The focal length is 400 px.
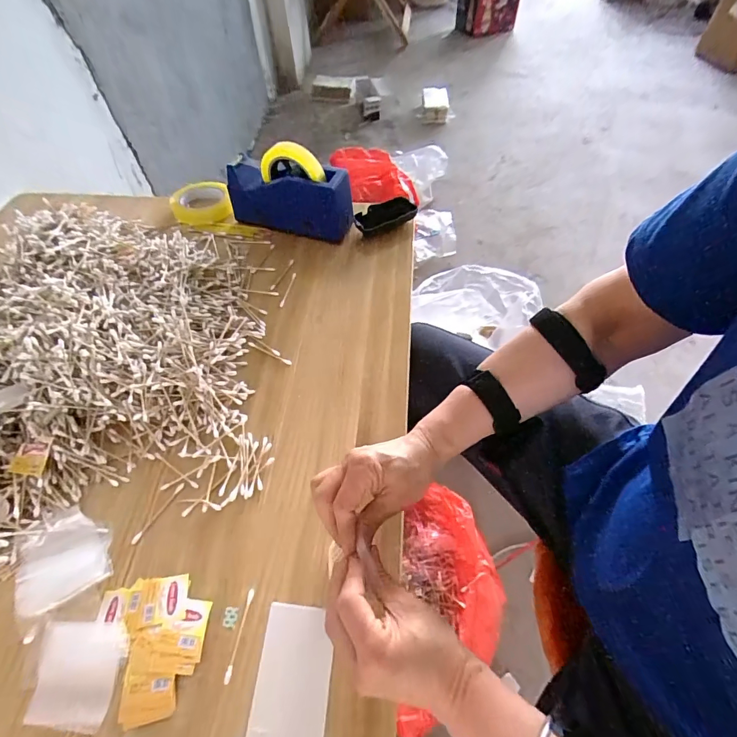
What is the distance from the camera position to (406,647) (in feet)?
0.927

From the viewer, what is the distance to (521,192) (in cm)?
149.9

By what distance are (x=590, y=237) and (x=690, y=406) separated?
4.530ft

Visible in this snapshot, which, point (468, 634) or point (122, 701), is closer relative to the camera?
point (122, 701)

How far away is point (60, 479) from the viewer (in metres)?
0.463

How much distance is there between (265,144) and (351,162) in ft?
2.408

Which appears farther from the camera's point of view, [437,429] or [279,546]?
[279,546]

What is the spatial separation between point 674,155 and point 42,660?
2140 mm

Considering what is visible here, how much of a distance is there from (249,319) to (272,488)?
269 millimetres

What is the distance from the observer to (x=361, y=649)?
0.891ft

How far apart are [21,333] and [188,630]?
415 mm

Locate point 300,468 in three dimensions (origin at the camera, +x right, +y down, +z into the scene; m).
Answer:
(-0.081, 0.120, 0.477)

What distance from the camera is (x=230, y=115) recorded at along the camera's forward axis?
1604mm

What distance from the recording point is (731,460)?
20.8 cm

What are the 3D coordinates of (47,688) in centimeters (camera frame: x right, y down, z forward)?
(-28.6, 28.5, 35.6)

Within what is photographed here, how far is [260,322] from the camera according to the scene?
1.997 ft

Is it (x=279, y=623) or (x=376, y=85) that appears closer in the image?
(x=279, y=623)

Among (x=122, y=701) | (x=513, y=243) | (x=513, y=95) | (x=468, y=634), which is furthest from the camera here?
(x=513, y=95)

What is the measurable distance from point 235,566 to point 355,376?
268 millimetres

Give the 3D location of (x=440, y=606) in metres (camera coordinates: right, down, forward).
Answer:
(0.135, 0.446, 0.749)

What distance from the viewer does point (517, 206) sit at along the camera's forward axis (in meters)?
1.486

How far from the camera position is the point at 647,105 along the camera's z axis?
150.8 cm

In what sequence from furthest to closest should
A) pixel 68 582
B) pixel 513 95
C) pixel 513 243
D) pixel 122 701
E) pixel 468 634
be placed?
pixel 513 95, pixel 513 243, pixel 468 634, pixel 68 582, pixel 122 701
